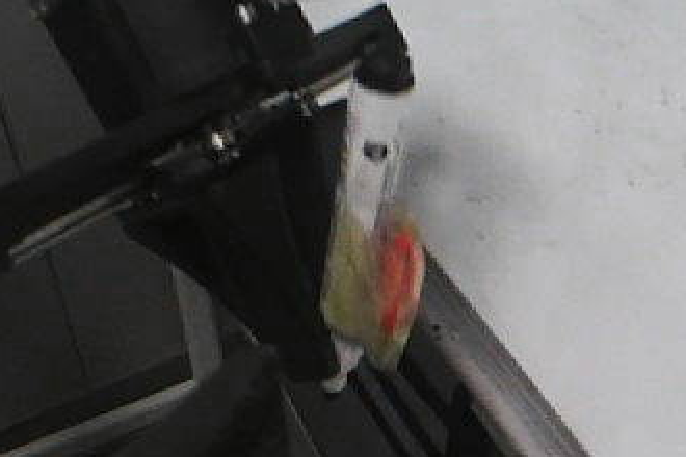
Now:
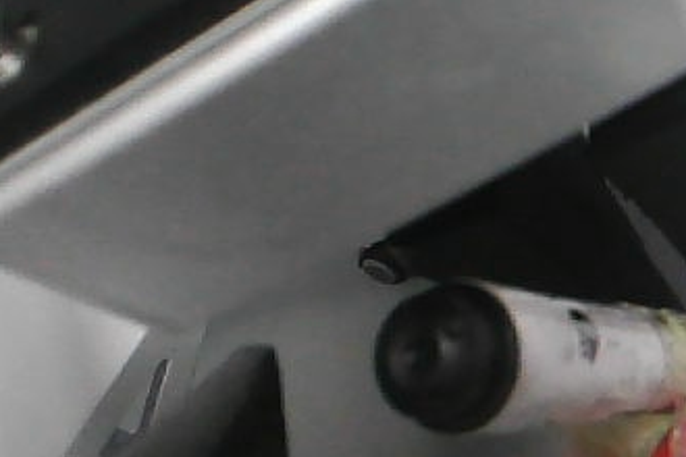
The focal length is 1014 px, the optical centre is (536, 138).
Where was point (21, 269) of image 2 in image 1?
moved
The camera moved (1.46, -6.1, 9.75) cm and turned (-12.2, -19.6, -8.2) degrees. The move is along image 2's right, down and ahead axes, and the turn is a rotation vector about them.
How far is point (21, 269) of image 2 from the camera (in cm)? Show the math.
Same point in image 1: it moved, so can't triangulate
Depth by eye ≈ 7.7 cm
